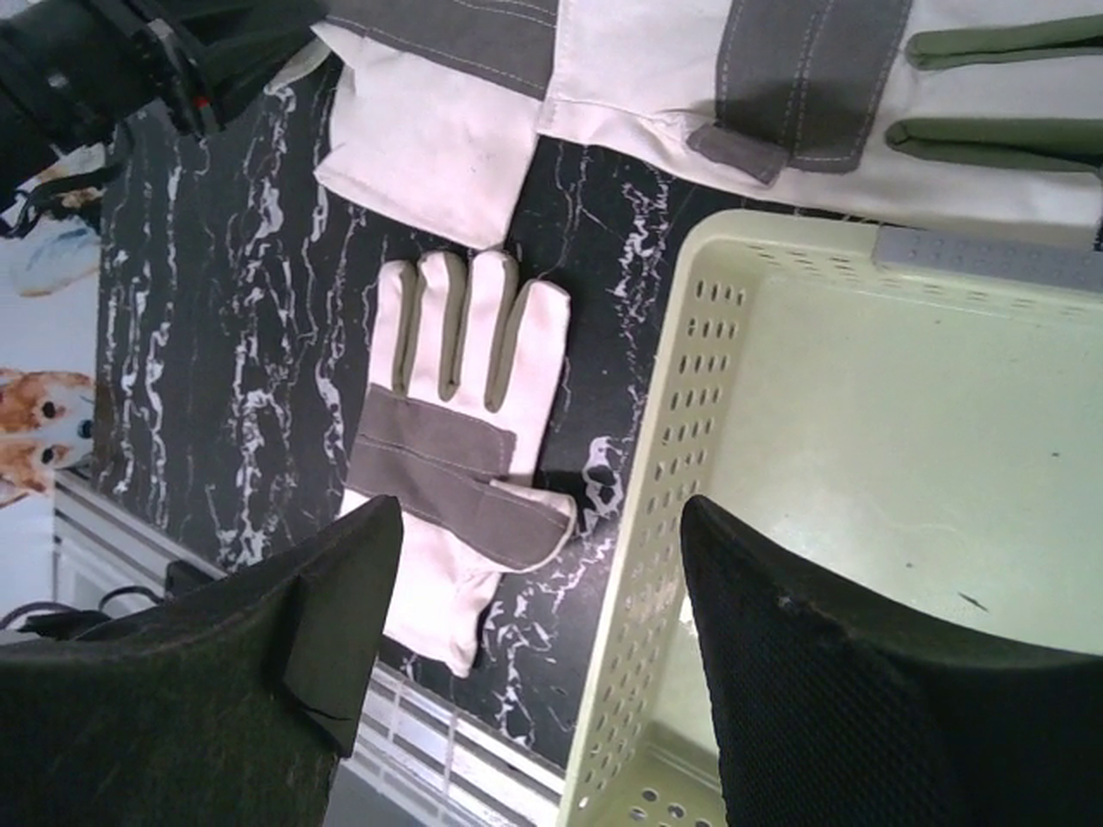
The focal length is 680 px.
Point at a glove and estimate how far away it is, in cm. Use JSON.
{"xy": [466, 369], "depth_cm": 39.9}
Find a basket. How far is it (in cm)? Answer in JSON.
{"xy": [883, 395], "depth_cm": 29.0}
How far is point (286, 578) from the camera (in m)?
0.093
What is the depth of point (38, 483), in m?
0.680
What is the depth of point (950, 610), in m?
0.284
